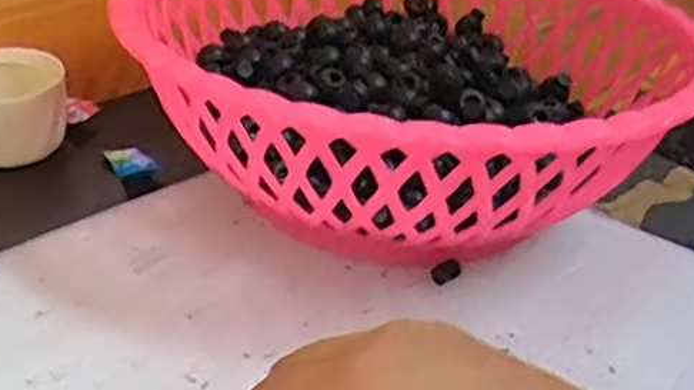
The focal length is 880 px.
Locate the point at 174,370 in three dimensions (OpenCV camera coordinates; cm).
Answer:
(-7.2, 7.3, 36.8)

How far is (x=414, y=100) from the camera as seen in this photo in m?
0.452

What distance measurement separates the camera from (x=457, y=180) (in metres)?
0.357

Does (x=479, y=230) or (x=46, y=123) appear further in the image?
(x=46, y=123)

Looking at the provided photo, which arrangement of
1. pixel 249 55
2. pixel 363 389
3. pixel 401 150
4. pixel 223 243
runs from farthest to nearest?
pixel 249 55 → pixel 223 243 → pixel 401 150 → pixel 363 389

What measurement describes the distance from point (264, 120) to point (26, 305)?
0.464 feet

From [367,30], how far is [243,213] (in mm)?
145

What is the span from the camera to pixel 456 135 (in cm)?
33.9

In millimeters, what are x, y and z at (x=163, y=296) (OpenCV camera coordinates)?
(-85, 47, 407)

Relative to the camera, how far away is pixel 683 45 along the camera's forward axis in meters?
0.483

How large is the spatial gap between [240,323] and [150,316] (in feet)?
0.133

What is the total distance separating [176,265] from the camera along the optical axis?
0.428 metres

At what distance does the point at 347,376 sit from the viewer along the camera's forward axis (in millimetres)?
231

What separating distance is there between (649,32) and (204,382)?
0.328 meters

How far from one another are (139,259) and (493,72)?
0.235m

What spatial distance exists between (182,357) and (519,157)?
0.538 feet

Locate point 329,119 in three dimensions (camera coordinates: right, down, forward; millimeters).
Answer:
(-7, -29, 341)

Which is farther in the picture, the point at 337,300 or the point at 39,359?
the point at 337,300

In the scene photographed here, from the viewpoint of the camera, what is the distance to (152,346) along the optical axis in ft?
1.244

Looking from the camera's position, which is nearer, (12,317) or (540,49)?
(12,317)

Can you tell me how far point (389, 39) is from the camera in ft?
1.712

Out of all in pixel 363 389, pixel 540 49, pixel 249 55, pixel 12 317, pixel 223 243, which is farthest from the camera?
pixel 540 49

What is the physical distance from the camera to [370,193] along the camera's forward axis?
14.54 inches
